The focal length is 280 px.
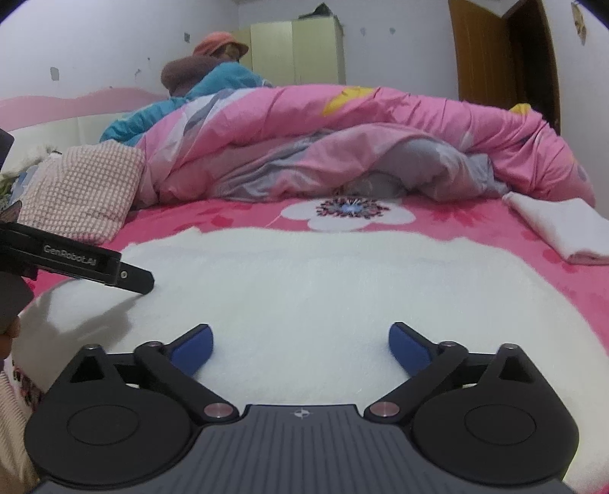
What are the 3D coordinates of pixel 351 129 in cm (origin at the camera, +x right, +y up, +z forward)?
(10.3, 27.8, 55.0)

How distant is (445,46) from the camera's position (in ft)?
5.802

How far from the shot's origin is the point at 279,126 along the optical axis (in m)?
0.583

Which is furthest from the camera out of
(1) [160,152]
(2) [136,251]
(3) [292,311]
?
(1) [160,152]

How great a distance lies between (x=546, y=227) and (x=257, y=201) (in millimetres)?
577

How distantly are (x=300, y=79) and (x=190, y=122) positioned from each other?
1853 millimetres

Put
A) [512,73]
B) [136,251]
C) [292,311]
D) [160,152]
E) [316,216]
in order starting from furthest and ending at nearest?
1. [512,73]
2. [160,152]
3. [316,216]
4. [136,251]
5. [292,311]

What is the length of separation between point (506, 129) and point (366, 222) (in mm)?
513

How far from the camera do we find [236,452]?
0.044 metres

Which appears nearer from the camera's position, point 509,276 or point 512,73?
point 509,276

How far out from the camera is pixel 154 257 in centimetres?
26.7

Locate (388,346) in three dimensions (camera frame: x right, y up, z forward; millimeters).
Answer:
(47, -47, 146)

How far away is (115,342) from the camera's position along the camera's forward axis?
0.132 meters

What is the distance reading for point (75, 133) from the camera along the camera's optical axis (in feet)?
3.029

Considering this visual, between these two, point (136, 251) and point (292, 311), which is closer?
point (292, 311)

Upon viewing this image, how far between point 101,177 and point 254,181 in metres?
0.355

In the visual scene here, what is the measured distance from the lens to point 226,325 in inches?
6.50

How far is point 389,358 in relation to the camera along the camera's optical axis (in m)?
0.138

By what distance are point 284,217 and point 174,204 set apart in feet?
1.045

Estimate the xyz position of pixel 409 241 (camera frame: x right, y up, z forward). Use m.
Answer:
(0.112, 0.021, 0.282)

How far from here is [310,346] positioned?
0.497 feet

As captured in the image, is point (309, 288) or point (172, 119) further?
point (172, 119)

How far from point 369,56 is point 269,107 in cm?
224.6
